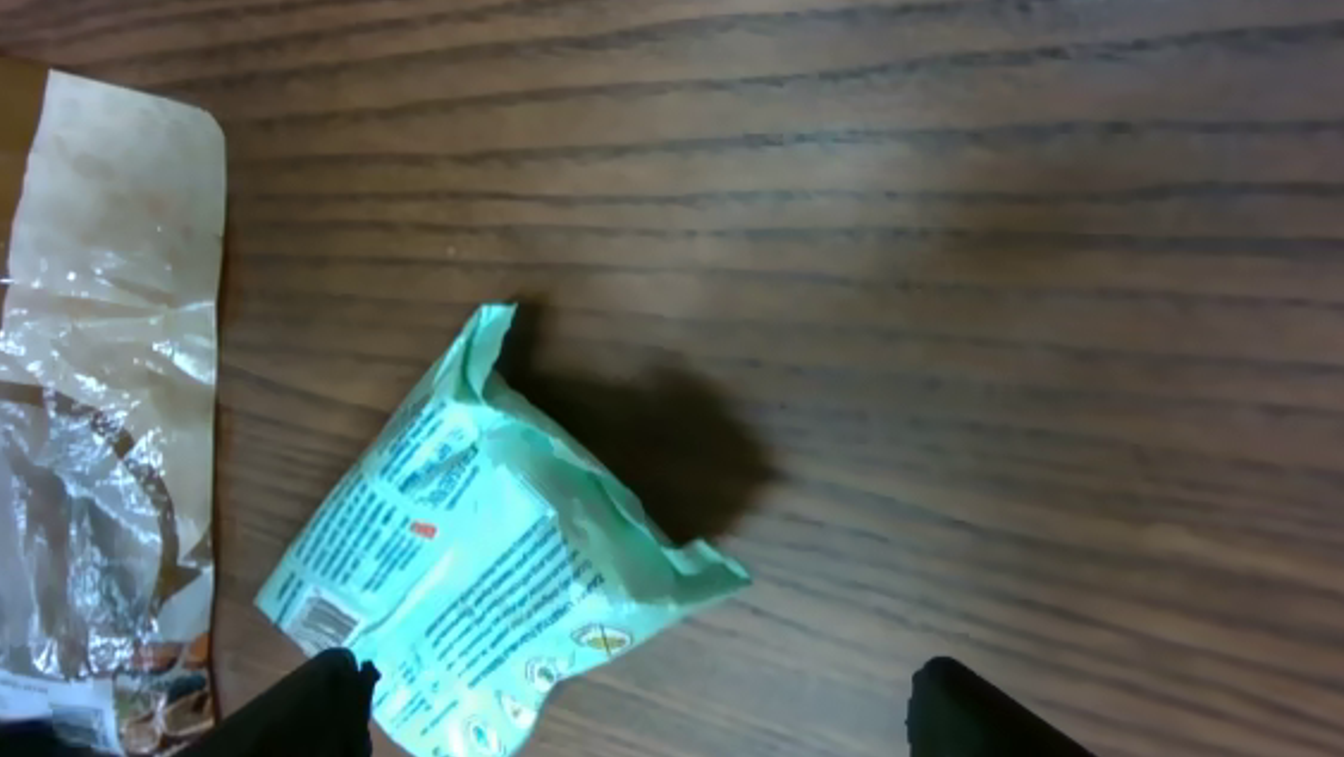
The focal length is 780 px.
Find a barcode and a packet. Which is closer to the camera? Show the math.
Barcode: at (321, 629), depth ≈ 19.6 cm
Packet: at (481, 564), depth ≈ 16.1 cm
Comparison: 16.1 < 19.6
Closer: packet
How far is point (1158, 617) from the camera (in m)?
0.144
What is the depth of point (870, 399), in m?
0.147
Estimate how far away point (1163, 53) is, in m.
0.114
